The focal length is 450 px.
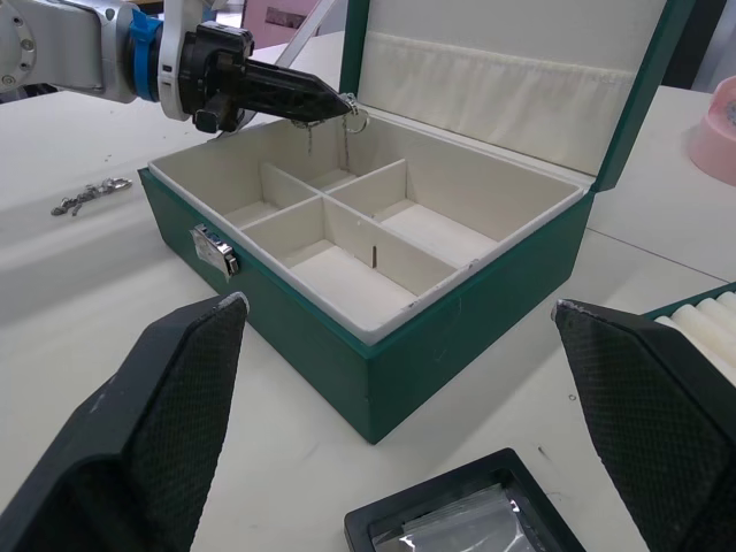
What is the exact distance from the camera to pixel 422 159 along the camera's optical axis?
0.33 meters

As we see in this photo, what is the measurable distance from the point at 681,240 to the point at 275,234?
277 millimetres

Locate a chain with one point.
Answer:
[346, 139]

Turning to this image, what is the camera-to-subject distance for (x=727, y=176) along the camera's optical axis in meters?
0.37

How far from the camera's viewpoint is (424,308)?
0.18m

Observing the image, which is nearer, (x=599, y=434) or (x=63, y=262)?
(x=599, y=434)

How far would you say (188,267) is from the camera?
30.0cm

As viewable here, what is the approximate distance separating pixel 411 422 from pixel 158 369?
156 millimetres

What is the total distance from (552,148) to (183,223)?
0.754 ft

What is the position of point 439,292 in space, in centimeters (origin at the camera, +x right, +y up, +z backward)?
(3.0, -0.6, -18.0)

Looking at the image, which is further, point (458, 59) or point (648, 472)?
point (458, 59)

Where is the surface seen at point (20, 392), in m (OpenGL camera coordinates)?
(-0.172, -0.058, -0.222)

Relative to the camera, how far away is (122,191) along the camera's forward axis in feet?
1.28

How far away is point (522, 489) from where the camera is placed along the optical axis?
0.16m

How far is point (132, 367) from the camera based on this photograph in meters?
0.07

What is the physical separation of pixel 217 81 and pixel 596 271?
26.8cm

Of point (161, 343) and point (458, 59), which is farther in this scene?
point (458, 59)

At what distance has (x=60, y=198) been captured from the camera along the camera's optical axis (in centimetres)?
38.5
